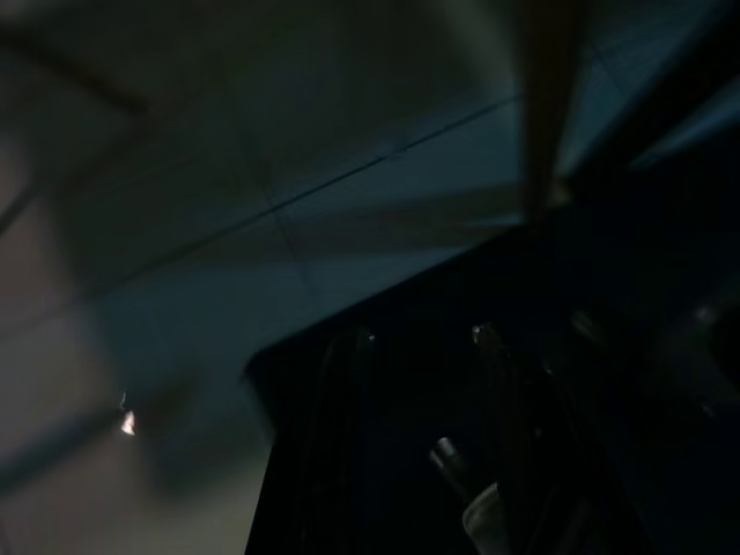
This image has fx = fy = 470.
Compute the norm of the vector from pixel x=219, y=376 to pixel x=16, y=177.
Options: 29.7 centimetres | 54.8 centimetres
54.8 centimetres
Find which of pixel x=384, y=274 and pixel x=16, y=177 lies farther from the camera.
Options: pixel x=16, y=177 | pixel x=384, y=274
pixel x=16, y=177
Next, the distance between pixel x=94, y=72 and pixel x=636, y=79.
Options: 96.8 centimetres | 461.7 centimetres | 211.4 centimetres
96.8 centimetres
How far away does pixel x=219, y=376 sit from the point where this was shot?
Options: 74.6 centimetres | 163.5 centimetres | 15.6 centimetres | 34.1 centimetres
74.6 centimetres
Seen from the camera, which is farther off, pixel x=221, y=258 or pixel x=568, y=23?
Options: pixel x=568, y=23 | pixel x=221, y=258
pixel x=221, y=258
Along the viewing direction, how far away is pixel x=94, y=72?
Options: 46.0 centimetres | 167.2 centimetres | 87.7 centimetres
87.7 centimetres
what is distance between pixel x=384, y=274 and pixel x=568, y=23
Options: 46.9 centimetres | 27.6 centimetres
46.9 centimetres
